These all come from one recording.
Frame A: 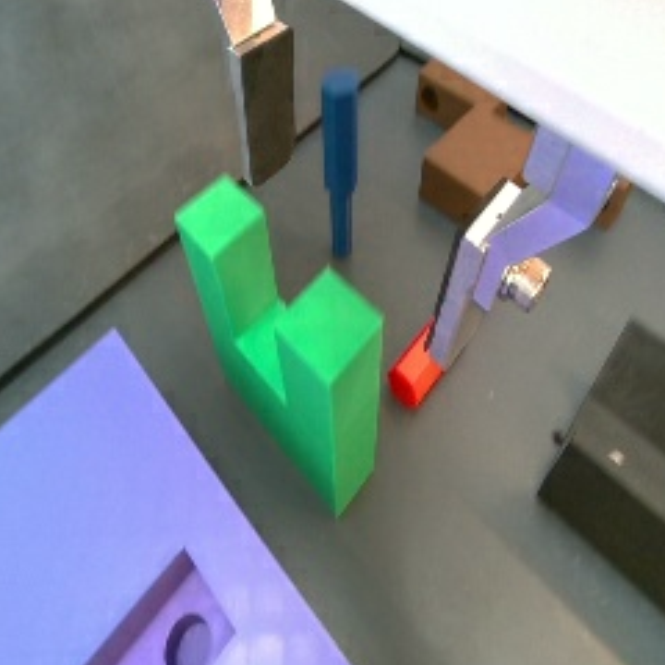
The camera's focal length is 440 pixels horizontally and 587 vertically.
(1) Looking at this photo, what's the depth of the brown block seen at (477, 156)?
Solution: 32 centimeters
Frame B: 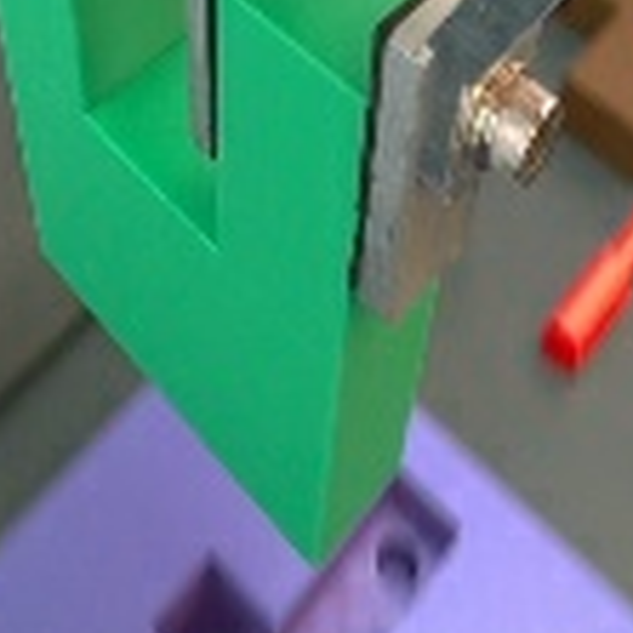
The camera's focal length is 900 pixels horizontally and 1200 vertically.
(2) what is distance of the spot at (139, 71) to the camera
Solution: 20 centimeters
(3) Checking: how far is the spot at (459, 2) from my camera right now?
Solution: 12 centimeters
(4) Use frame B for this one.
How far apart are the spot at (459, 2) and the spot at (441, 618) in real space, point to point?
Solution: 26 centimeters
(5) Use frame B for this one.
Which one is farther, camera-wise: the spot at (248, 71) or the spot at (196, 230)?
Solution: the spot at (196, 230)
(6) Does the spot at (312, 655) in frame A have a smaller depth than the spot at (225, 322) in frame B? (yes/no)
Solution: yes
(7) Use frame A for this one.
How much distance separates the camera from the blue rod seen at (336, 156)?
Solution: 26 centimeters
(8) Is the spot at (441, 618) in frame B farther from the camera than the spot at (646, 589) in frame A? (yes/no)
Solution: yes
